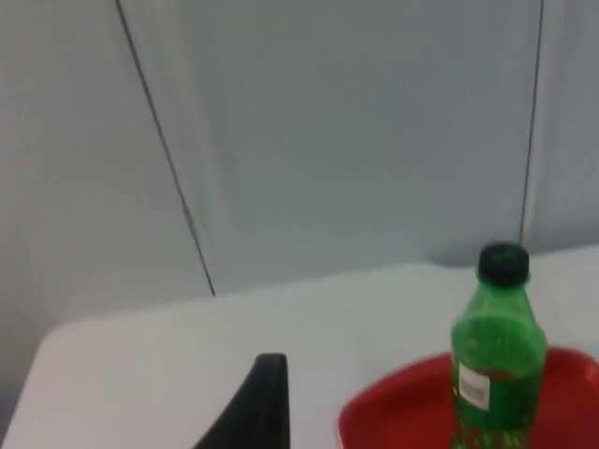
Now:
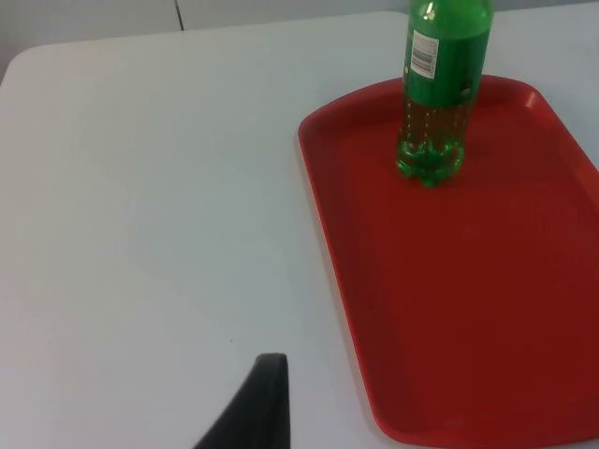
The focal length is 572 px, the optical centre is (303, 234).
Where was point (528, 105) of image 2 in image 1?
[588, 377]
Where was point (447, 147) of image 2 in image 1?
out of view
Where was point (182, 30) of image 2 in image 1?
[213, 295]
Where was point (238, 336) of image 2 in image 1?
out of view
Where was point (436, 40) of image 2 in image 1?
[487, 379]
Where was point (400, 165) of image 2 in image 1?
out of view
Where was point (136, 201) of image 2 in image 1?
out of view
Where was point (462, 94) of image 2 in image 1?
[522, 419]
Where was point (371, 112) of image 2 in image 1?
[416, 395]
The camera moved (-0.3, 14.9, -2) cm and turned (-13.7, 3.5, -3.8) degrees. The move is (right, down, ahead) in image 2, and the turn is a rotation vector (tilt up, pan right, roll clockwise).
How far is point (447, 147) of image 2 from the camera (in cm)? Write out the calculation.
Same point in image 1: out of view, so can't triangulate
Depth by eye ≈ 51.1 cm
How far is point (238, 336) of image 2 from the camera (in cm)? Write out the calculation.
Same point in image 1: out of view, so can't triangulate
Depth by eye ≈ 44.5 cm
